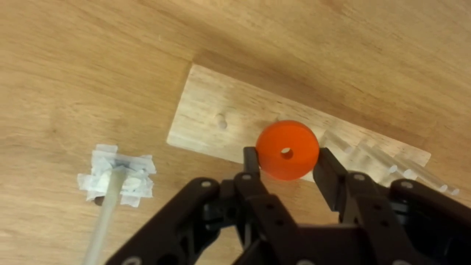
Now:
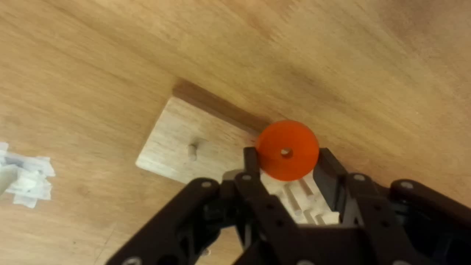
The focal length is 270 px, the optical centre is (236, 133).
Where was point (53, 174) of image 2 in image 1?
[154, 171]
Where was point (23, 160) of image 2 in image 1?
[129, 160]
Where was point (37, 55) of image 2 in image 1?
[143, 58]
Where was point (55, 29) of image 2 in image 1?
[158, 32]
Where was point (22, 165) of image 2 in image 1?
[129, 166]
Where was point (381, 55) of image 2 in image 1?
[442, 15]
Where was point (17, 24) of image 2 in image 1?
[127, 32]
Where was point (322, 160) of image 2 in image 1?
on the gripper
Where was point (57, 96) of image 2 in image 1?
[159, 94]
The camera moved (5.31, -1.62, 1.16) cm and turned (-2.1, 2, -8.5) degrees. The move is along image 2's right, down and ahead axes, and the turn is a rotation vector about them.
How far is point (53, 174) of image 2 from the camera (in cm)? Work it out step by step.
Same point in image 1: (154, 171)
Lens distortion: small
Without the rotation = (154, 171) rotated by (2.1, -2, 8.5) degrees = (140, 148)
Disparity in x = 140 − 53 = 87 px
Pixels from centre = 140 − 236 = -96 px
Depth = (focal length × move right − pixels from centre × move ahead) ÷ disparity = (270 × 5.31 − (-96) × 1.16) ÷ 87 = (1433.7 − (-111.36)) ÷ 87 = 1545.06 ÷ 87 = 17.8 cm
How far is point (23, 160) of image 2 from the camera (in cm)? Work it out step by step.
Same point in image 1: (129, 160)
Lens distortion: small
Without the rotation = (129, 160) rotated by (2.1, -2, 8.5) degrees = (116, 133)
Disparity in x = 116 − 23 = 93 px
Pixels from centre = 116 − 236 = -120 px
Depth = (focal length × move right − pixels from centre × move ahead) ÷ disparity = (270 × 5.31 − (-120) × 1.16) ÷ 93 = (1433.7 − (-139.2)) ÷ 93 = 1572.9 ÷ 93 = 16.9 cm
